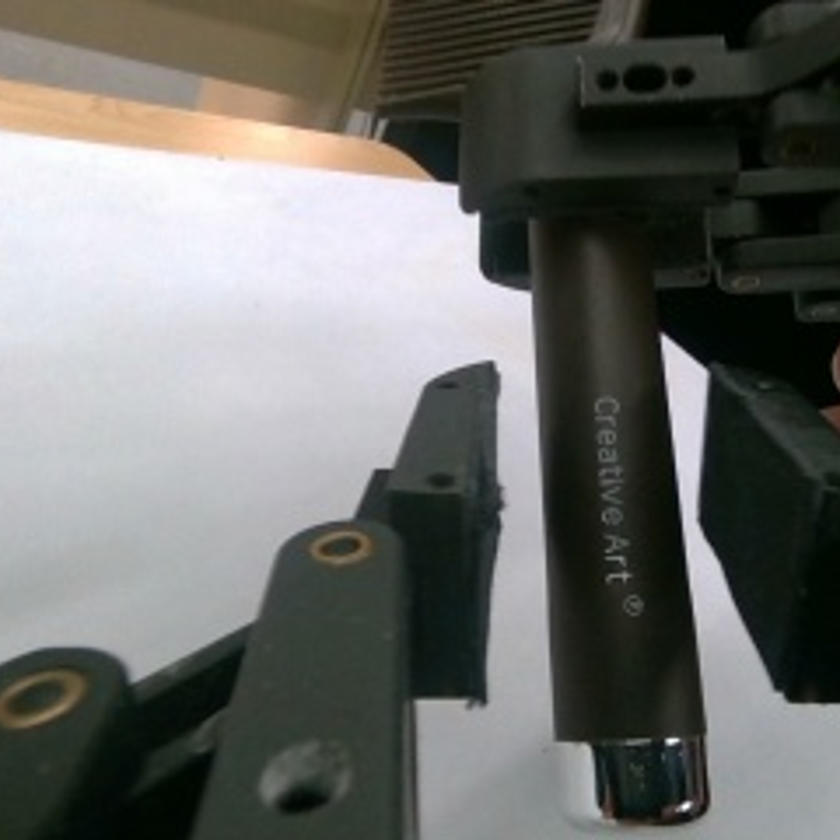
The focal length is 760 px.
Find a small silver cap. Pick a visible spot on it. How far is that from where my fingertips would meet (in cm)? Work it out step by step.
Where the fingertips would meet: pixel (593, 433), depth ≈ 11.2 cm
Small silver cap: pixel (635, 782), depth ≈ 9.6 cm
Forward = object depth - fingertip depth = 9.6 - 11.2 = -1.6 cm
Right of the fingertips ≈ 0.4 cm
Down from the fingertips ≈ 4.4 cm
Distance = √(forward² + right² + down²) = √((-1.6)² + 0.4² + 4.4²) = 4.7 cm
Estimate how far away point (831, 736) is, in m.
0.239
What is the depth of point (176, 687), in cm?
6.8
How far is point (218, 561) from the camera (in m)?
0.189
